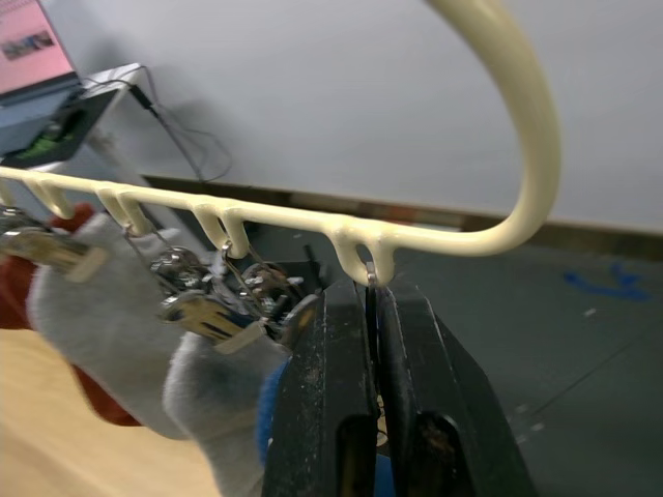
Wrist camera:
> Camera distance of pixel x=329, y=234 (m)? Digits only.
0.092
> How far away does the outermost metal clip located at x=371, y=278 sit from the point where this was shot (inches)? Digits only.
3.7
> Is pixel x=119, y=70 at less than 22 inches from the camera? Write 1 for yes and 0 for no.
0
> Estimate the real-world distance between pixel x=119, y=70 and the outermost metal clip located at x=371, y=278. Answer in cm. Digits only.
116.7
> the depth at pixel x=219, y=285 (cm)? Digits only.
11.9
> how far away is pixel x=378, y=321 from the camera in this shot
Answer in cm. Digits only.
8.6
